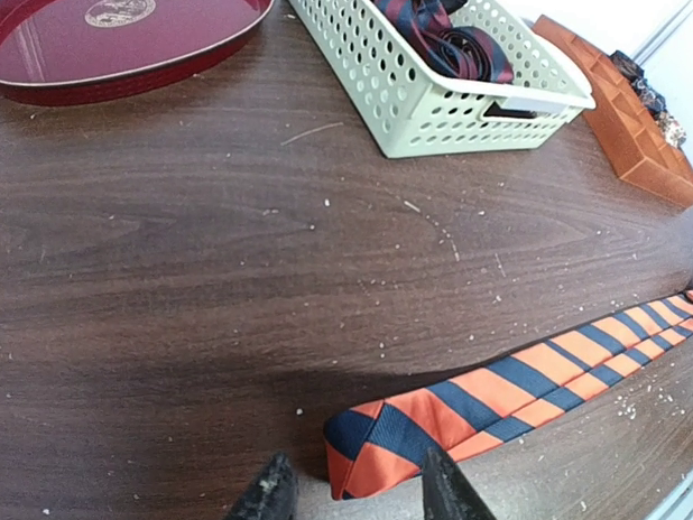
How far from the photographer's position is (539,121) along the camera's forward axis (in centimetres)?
28.3

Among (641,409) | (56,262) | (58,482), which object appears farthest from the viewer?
(641,409)

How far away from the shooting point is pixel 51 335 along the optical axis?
14.9 cm

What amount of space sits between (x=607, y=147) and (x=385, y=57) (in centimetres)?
37.6

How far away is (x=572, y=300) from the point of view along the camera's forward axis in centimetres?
26.6

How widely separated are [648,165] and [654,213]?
0.255 feet

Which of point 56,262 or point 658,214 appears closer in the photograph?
point 56,262

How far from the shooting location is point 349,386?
18.7 cm

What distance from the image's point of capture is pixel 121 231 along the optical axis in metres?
0.186

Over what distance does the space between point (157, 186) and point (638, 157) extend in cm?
51.2

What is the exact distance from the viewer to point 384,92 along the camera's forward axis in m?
0.241

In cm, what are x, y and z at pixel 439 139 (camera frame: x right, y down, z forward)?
(6.7, -8.8, 26.0)

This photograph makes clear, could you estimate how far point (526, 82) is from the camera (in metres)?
0.332

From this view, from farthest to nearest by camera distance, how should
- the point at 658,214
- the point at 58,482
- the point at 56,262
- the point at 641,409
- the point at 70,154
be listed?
the point at 658,214, the point at 641,409, the point at 70,154, the point at 56,262, the point at 58,482

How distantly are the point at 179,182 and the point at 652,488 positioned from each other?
17.29 inches

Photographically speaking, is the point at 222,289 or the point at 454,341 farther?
the point at 454,341

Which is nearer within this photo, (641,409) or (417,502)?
(417,502)

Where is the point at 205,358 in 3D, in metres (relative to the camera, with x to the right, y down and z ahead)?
(-0.069, 0.047, 0.172)

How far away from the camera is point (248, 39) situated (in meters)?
0.284

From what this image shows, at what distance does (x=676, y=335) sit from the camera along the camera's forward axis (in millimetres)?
294

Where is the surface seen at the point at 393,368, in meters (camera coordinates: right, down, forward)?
(0.025, 0.059, 0.198)

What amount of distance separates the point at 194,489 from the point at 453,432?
13.4 cm

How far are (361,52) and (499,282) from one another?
0.194 metres
